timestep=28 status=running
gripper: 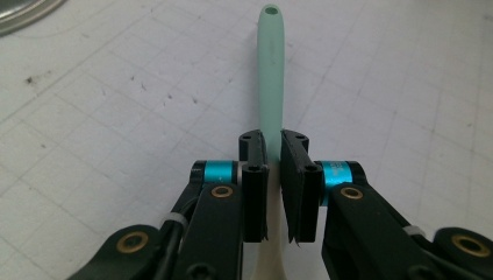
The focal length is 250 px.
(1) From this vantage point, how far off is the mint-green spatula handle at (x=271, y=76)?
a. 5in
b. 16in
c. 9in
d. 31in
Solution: a
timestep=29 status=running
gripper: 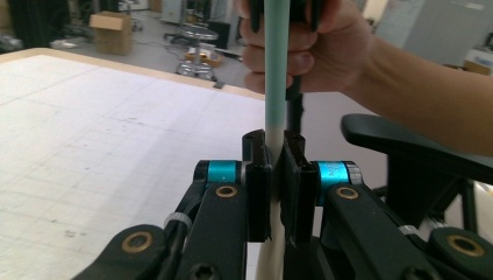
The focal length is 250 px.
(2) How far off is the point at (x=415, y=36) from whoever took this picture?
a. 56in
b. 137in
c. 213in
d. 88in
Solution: b
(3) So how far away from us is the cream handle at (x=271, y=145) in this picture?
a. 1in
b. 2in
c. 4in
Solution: c
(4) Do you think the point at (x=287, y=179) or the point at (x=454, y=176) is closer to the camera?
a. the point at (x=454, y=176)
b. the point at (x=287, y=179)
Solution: b
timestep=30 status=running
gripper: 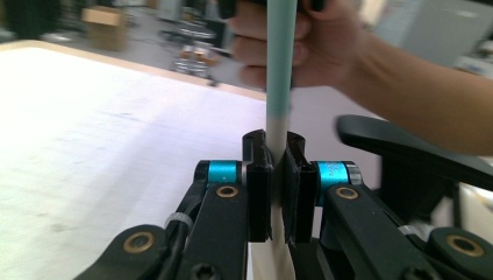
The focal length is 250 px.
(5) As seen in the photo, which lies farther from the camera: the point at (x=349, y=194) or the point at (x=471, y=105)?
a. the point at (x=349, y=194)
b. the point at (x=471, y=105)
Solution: b
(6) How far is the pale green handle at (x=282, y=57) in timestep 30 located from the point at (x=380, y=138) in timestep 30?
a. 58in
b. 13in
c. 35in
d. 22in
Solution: b
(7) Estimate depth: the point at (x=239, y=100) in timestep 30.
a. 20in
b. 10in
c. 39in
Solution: a
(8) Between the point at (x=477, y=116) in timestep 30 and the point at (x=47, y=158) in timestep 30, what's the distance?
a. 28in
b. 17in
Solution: b
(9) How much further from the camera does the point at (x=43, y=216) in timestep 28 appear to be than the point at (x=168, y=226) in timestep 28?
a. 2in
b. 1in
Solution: a
